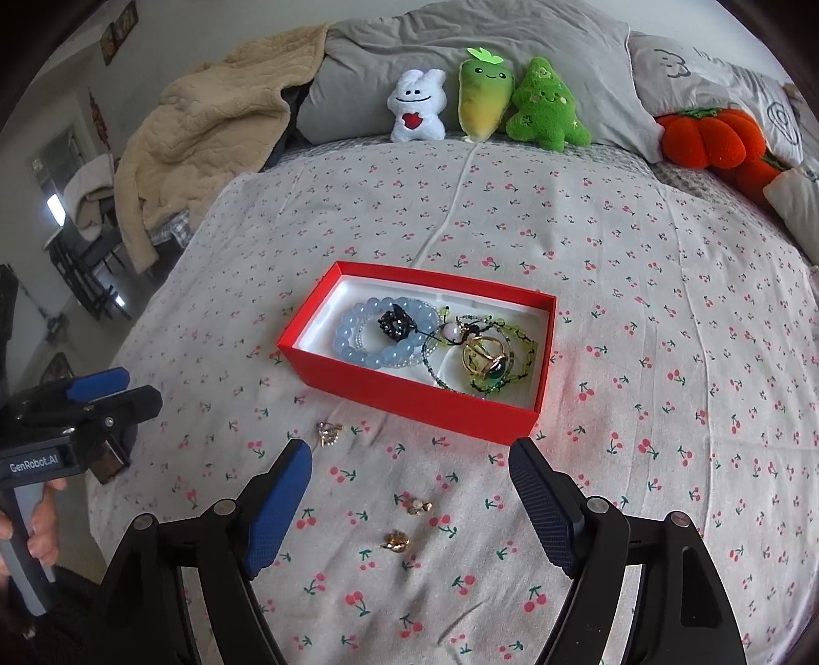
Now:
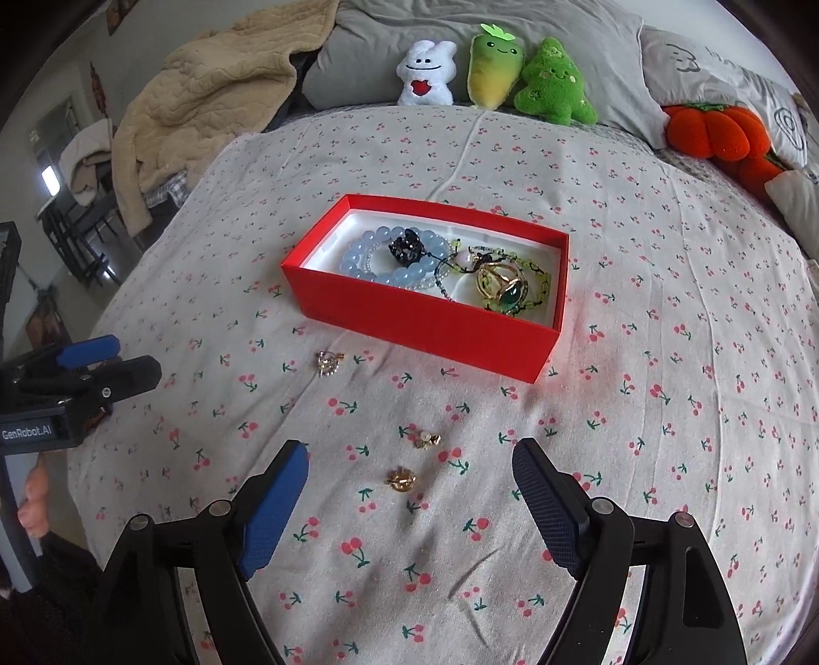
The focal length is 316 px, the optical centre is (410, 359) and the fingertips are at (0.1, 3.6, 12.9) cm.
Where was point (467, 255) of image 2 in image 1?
[454, 326]
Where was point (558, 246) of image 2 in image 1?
[545, 308]
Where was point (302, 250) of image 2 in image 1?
[297, 325]
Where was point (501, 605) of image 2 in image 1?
[484, 649]
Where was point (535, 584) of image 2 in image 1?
[515, 632]
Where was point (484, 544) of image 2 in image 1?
[470, 597]
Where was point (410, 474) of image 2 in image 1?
[404, 537]
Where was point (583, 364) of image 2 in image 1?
[571, 425]
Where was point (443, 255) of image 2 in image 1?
[430, 328]
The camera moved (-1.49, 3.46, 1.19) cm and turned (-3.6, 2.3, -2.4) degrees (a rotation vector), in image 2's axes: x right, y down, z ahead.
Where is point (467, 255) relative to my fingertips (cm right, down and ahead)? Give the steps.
In image 1: (454, 326)
Lens distortion: too large to triangulate
Depth by eye ≈ 19.6 cm
Right of the camera ≈ 3.7 cm
Down from the camera ≈ -6.8 cm
Offset = (right, down, depth) - fingertips = (3.7, -6.8, 19.6) - (0.1, 3.6, 12.9) = (3.6, -10.4, 6.7) cm
Is that point where the fingertips would close? no
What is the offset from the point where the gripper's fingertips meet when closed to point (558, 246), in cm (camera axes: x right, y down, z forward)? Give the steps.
In image 1: (545, 308)
Lens distortion: too large to triangulate
Depth by eye ≈ 19.3 cm
Right of the camera ≈ 10.3 cm
Down from the camera ≈ -7.9 cm
Offset = (right, down, depth) - fingertips = (10.3, -7.9, 19.3) - (0.1, 3.6, 12.9) = (10.2, -11.5, 6.4) cm
Is that point where the fingertips would close? no
